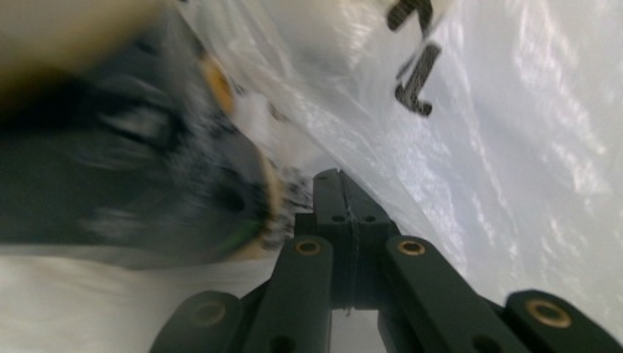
**Question:** how far pixel column 278, row 277 from pixel column 322, row 221
Measure in cm. Answer in a sentence.
**Answer:** A straight line from pixel column 278, row 277 to pixel column 322, row 221 would be 2.2 centimeters long.

**Question:** distance pixel column 354, row 255 and pixel column 373, row 291
Measure in cm. Answer in a sentence.
**Answer:** A straight line from pixel column 354, row 255 to pixel column 373, row 291 would be 1.0 centimeters long.

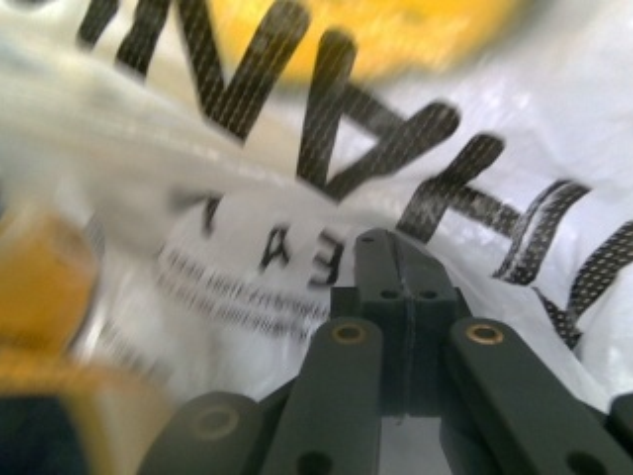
**Question:** how far the bag at pixel column 378, row 109 from pixel column 80, row 246
Measure in cm. Answer in a sentence.
**Answer:** A straight line from the bag at pixel column 378, row 109 to pixel column 80, row 246 would be 10.0 centimeters long.

**Question:** distance pixel column 347, row 232 and pixel column 260, row 224
Measure in cm. Answer in a sentence.
**Answer:** A straight line from pixel column 347, row 232 to pixel column 260, row 224 would be 2.7 centimeters long.

